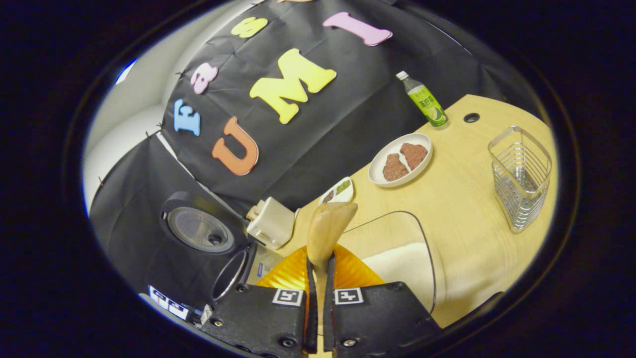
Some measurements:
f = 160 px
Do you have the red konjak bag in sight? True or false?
False.
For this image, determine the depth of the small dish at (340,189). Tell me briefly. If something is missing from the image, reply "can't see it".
Somewhere near 579 millimeters.
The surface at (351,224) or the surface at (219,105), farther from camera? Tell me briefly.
The surface at (219,105) is further.
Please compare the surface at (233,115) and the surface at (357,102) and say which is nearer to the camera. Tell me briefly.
The surface at (357,102), it seems.
